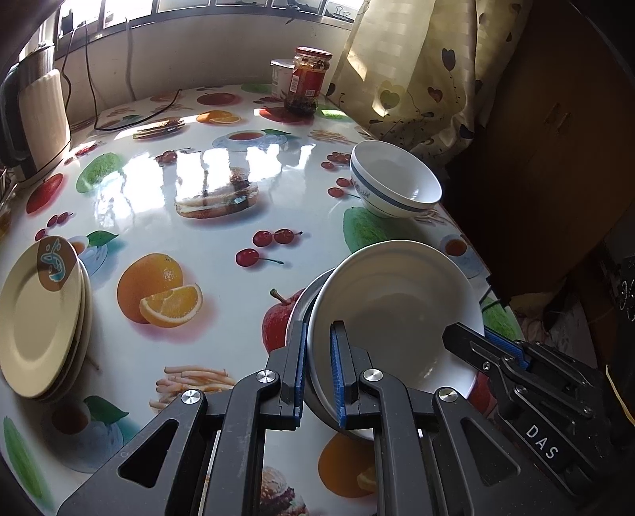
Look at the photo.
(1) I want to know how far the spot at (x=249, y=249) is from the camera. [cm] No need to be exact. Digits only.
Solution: 21
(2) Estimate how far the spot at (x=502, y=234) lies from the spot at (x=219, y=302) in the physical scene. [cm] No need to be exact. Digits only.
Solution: 98
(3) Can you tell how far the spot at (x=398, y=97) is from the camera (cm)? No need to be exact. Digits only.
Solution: 45
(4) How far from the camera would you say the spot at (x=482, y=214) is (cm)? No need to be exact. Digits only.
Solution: 79
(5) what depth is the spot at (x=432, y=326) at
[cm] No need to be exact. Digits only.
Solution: 15
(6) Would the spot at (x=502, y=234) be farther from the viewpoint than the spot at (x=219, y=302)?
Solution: yes
